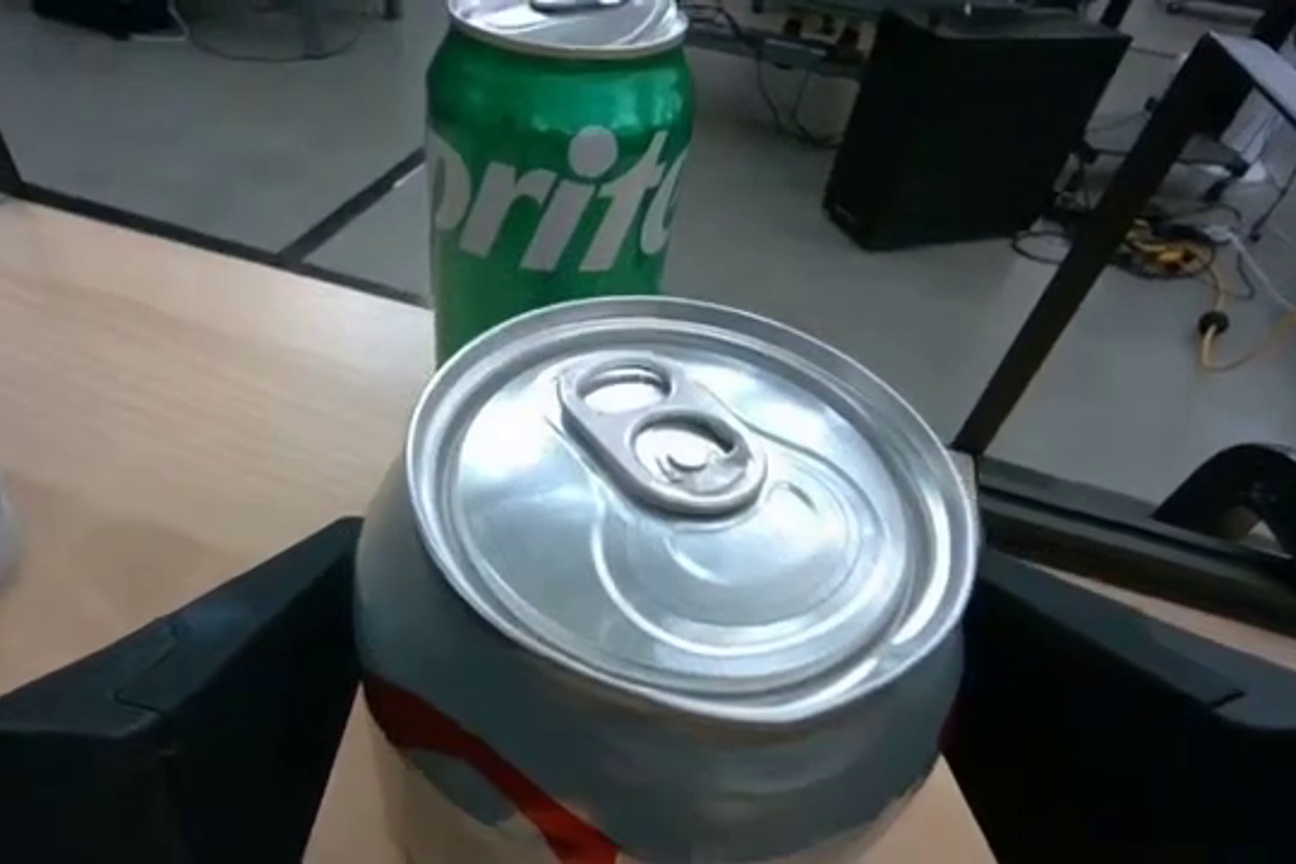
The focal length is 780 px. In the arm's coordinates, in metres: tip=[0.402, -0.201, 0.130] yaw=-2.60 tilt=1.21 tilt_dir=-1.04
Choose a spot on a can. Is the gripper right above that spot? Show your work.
Can: pixel (668, 543)
Going straight down, the gripper lands at: (647, 559)
Gap right in the image ≈ -0.003 m
Gap up in the image ≈ -0.022 m (measured parallel to the ground, though from here the point appears above the landing spot)
Image right, in the arm's axes = (cos(yaw), sin(yaw)) = (cos(-2.60), sin(-2.60)) = (-0.857, -0.516)
Image up, in the arm's axes = (-sin(yaw), cos(yaw)) = (0.516, -0.857)
Move = gap right × image right + gap up × image up = -0.003 × (-0.857, -0.516) + (-0.022) × (0.516, -0.857) = (-0.009, 0.020) m
Goal = tip + move = (0.402, -0.201) + (-0.009, 0.020) = (0.393, -0.181) m
Distance to move = √((-0.009)² + 0.020²) = 0.022 m
Lined up (within 0.02 m)? 0.022 ≥ 0.02, so no
